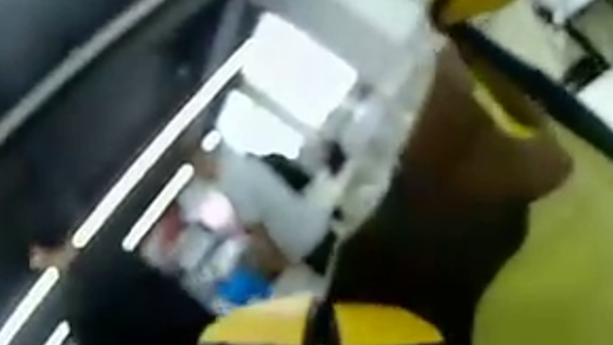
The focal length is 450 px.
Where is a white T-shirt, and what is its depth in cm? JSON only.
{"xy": [261, 195], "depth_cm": 229.2}
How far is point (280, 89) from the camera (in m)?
5.669
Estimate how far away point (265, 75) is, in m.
5.672
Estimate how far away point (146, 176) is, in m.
5.219
